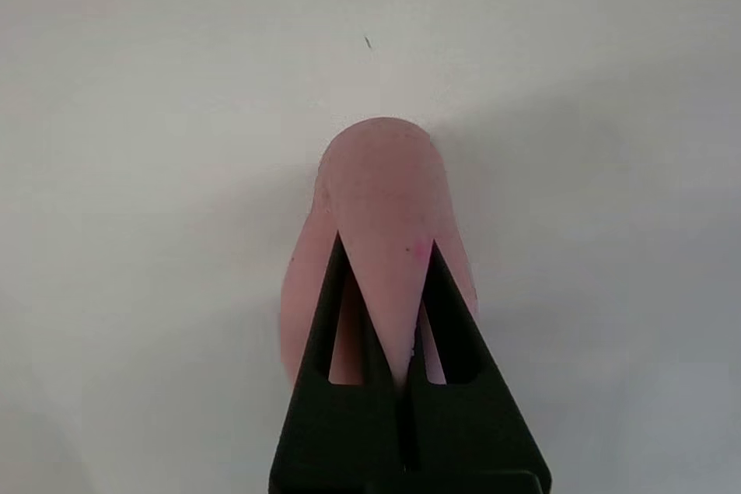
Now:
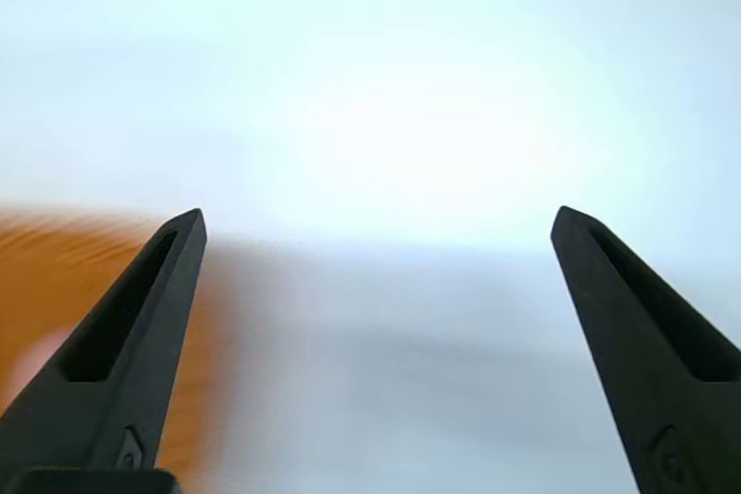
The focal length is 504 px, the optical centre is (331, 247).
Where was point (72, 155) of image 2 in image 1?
out of view
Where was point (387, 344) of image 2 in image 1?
[152, 439]
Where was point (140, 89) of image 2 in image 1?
out of view
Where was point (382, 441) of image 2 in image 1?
out of view
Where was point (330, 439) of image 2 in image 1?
out of view
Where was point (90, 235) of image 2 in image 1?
out of view
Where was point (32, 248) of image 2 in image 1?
out of view
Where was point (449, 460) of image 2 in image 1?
out of view
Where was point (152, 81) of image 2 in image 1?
out of view
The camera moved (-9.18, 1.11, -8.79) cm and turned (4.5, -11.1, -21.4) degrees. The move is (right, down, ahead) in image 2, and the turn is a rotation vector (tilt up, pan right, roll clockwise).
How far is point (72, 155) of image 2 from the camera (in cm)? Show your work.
Match in image 1: out of view, so can't triangulate
Estimated depth ≈ 34.1 cm
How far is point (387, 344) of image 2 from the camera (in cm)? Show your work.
Match in image 1: (152, 439)
Lens distortion: small
Without the rotation = (152, 439) rotated by (-4.5, 11.1, 21.4) degrees = (189, 412)
Parallax in x = 189 − 387 = -198 px
Pixels from centre = 189 − 331 = -142 px
Depth = (focal length × move right − pixels from centre × move ahead) ÷ parallax = (504 × (-9.18) − (-142) × (-8.79)) ÷ (-198) = (-4626.72 − 1248.18) ÷ (-198) = -5874.9 ÷ (-198) = 29.7 cm
